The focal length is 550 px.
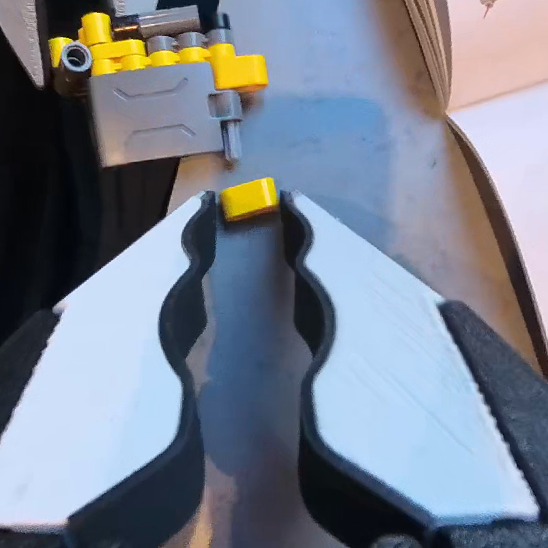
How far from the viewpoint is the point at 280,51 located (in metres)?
0.159

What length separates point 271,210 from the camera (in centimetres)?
15.4

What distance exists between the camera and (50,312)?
0.094 m

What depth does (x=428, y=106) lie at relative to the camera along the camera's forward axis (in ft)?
0.513

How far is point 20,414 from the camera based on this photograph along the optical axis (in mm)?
75

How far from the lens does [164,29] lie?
0.474 feet

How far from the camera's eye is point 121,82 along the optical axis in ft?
0.464
